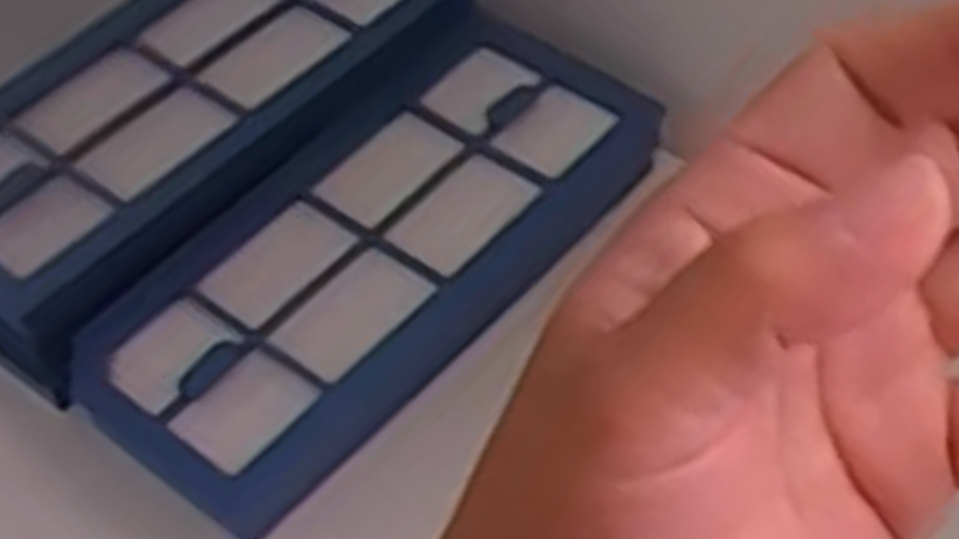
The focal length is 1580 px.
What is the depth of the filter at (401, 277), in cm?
52.0
